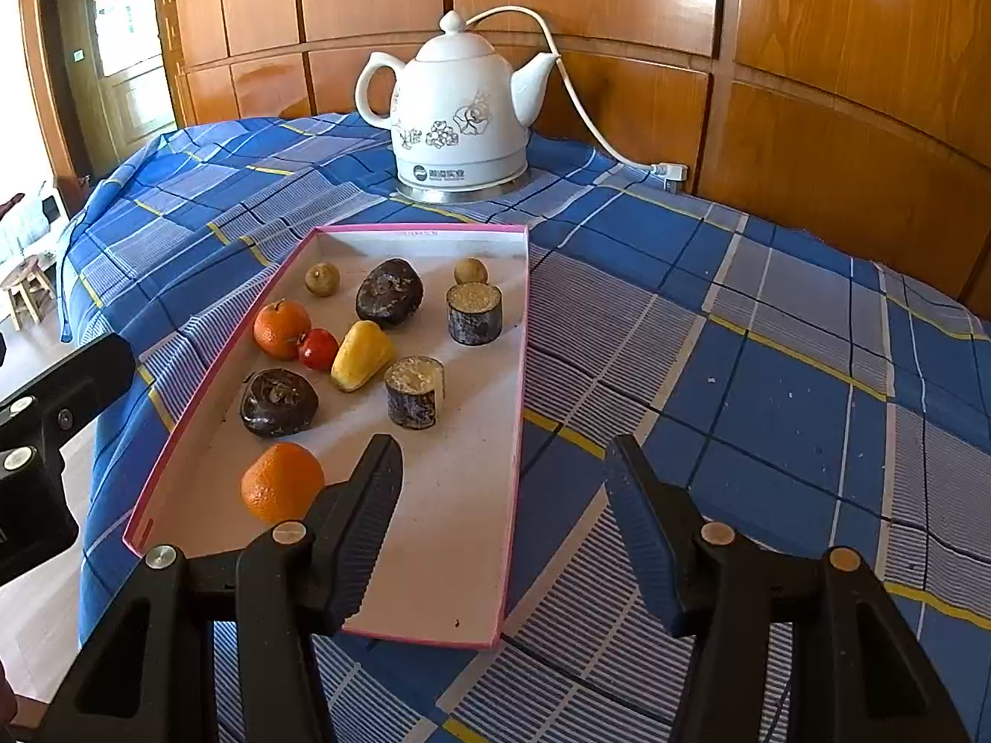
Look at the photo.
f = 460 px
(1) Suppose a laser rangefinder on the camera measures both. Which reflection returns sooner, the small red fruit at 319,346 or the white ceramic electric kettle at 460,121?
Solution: the small red fruit
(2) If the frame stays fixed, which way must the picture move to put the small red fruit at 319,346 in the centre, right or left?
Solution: right
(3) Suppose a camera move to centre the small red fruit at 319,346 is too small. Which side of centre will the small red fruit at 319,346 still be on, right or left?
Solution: left
